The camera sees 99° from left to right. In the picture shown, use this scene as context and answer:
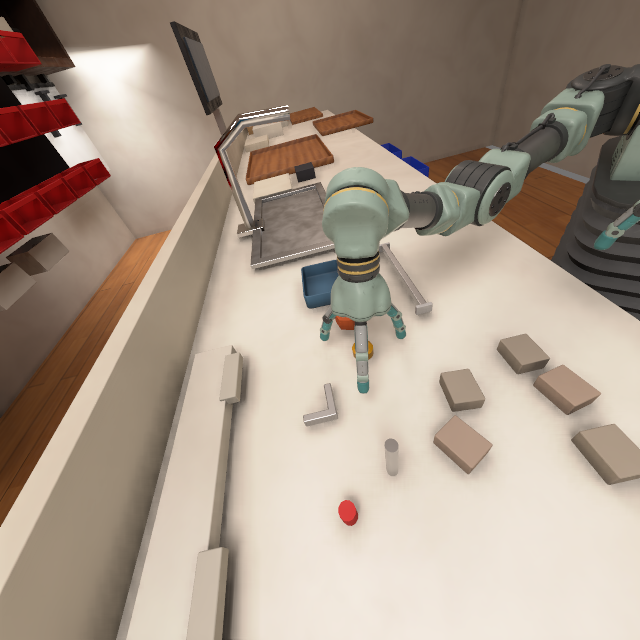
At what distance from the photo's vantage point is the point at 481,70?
310.6cm

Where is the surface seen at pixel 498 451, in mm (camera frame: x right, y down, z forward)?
(242, 178, 369)

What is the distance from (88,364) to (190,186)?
2.470 meters

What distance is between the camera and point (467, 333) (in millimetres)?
514

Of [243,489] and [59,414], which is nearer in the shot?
[243,489]

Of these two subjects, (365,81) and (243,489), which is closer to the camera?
(243,489)

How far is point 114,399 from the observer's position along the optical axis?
15.31 inches

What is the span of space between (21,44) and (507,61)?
434.2 centimetres

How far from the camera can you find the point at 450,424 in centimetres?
37.9

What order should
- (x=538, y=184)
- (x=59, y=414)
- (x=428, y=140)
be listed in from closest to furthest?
1. (x=59, y=414)
2. (x=538, y=184)
3. (x=428, y=140)

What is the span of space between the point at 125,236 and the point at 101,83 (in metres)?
1.586

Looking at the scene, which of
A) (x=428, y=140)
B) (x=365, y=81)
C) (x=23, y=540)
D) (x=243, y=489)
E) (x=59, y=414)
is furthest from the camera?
(x=428, y=140)

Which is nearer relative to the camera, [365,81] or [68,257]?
[68,257]

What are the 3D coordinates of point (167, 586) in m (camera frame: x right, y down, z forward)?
(-0.171, 0.299, 0.305)

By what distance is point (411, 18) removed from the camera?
2.742 m

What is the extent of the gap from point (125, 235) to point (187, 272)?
12.457 feet

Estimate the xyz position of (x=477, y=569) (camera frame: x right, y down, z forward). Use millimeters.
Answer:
(171, 271, 295)

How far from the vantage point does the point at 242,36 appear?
8.711ft

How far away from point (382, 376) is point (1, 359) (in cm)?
280.7

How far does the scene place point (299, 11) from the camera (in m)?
2.600

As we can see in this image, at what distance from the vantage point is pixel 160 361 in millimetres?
510

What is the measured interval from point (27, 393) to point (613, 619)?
9.763ft

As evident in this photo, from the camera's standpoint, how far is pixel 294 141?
1894mm
